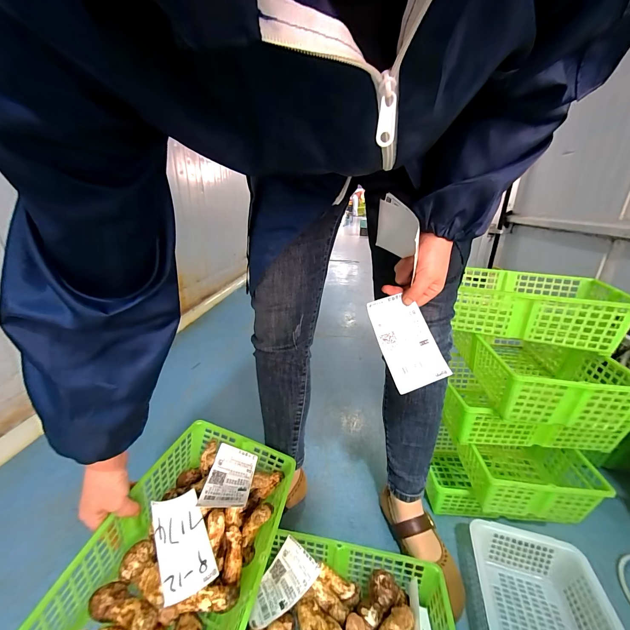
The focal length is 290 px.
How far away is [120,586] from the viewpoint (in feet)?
1.28

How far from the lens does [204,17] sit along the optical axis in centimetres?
12.8

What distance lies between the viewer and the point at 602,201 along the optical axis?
152.2 cm

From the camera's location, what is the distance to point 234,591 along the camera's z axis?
403mm

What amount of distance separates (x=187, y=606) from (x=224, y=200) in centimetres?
250.7

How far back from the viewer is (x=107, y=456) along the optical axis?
0.35 metres

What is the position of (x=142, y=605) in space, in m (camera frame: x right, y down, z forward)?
(-0.217, 0.365, 0.363)

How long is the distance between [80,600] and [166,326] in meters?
0.38

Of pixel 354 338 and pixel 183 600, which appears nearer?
pixel 183 600

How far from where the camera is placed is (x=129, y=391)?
0.33 m

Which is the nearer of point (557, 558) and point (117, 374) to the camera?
point (117, 374)

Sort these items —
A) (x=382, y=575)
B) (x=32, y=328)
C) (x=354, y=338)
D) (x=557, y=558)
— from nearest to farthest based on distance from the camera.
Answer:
(x=32, y=328) → (x=382, y=575) → (x=557, y=558) → (x=354, y=338)

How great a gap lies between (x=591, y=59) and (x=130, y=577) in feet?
2.57

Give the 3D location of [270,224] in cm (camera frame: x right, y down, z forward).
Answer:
(-7.4, -15.0, 47.8)

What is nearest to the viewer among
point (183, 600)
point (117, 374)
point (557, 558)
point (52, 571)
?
point (117, 374)

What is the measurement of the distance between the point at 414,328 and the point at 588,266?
5.722 feet

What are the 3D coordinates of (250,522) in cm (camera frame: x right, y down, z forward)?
(-10.4, 33.3, 46.4)

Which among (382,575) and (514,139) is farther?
(382,575)

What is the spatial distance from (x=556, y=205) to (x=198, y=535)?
7.823 feet

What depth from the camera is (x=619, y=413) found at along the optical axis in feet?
1.55

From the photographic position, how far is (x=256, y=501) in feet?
1.76

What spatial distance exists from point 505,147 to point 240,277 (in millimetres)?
2366

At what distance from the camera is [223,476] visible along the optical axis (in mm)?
520
